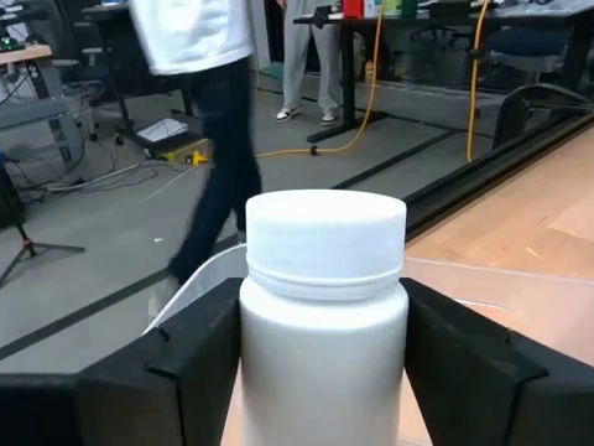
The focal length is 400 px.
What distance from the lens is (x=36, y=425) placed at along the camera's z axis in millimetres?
35

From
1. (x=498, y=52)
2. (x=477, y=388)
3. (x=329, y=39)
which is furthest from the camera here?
(x=329, y=39)

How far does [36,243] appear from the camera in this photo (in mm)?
1771

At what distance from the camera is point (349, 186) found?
2076 mm

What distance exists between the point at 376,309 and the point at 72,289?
1.710 metres

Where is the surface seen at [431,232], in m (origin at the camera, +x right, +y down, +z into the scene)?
(0.091, 0.006, 0.279)

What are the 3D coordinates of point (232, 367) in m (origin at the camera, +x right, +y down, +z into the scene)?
(-0.015, 0.032, 0.089)

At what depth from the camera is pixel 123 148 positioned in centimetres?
283.5

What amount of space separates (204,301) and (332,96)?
3.022 m

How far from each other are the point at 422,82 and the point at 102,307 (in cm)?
303.0

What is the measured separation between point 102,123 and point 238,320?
3.659m

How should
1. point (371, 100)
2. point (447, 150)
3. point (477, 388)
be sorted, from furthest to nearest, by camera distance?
point (371, 100)
point (447, 150)
point (477, 388)

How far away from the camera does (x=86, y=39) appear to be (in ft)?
9.436

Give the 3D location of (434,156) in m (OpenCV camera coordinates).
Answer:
(0.766, -0.369, 2.291)

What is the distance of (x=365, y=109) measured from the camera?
9.811 feet

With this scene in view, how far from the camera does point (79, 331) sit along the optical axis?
4.345 ft

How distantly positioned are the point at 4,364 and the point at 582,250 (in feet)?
5.062

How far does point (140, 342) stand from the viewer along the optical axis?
0.066m

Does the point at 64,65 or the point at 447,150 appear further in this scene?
the point at 64,65

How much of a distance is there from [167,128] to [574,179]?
267.1 cm

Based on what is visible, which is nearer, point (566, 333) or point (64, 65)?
point (566, 333)

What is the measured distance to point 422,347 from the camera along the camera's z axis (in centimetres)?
8.8

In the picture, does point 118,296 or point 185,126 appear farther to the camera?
point 185,126
